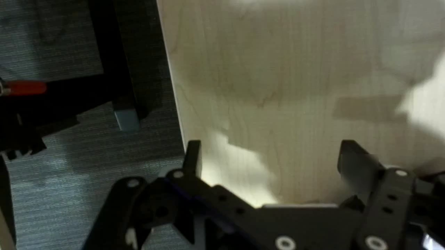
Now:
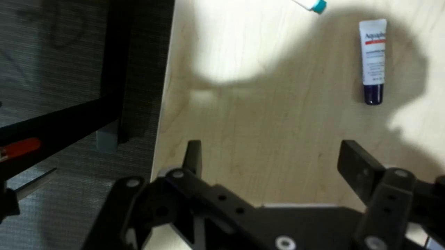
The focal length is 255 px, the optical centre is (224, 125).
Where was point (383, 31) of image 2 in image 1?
out of view
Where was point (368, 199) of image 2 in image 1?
on the gripper
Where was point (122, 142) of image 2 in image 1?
[143, 117]
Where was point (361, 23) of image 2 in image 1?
out of view
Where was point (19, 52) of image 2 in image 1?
[17, 61]
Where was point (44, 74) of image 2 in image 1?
[47, 75]
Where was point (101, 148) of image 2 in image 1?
[125, 128]
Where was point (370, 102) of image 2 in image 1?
out of view
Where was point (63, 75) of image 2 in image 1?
[65, 70]
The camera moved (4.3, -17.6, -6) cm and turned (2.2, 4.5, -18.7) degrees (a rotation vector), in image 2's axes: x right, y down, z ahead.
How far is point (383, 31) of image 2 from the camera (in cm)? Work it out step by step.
In image 1: out of view, so can't triangulate
Depth ≈ 25.2 cm
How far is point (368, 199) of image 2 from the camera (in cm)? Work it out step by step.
In image 1: it moves with the camera, so can't triangulate
Depth ≈ 13.0 cm
